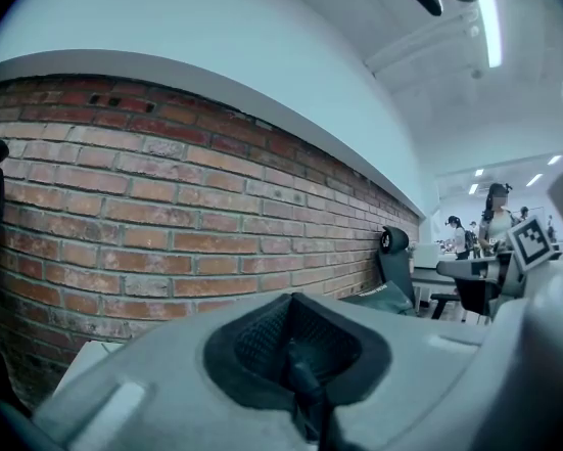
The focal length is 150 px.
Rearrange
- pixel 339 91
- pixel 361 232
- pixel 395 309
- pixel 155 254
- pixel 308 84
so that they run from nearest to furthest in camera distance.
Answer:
pixel 395 309 < pixel 155 254 < pixel 308 84 < pixel 339 91 < pixel 361 232

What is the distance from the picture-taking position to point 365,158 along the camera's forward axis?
0.611 metres

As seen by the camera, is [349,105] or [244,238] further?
[349,105]

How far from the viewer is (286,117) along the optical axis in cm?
42.1

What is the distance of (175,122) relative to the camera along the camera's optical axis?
0.336 m

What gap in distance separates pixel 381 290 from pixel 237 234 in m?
0.386

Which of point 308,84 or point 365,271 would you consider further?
point 365,271

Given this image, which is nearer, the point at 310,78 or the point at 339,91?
the point at 310,78

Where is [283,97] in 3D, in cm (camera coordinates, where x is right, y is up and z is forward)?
(0.1, 37.3, 37.1)

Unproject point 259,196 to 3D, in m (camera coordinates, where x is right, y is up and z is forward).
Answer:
(-0.071, 0.089, 0.474)

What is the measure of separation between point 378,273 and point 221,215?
102.8cm

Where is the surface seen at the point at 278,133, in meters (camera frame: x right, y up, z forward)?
(-0.015, 0.343, 0.522)

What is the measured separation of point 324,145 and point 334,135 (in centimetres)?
7.0

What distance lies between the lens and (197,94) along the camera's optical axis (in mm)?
355

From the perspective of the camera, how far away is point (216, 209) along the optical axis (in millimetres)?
402

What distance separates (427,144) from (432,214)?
117.9 centimetres

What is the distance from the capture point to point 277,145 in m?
0.518

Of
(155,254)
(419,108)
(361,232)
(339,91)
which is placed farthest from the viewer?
(419,108)

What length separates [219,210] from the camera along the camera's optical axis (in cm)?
40.6

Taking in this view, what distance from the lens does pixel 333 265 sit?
0.650 metres

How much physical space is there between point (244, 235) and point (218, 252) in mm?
87

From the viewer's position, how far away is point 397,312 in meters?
0.225

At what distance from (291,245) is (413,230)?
1.981m
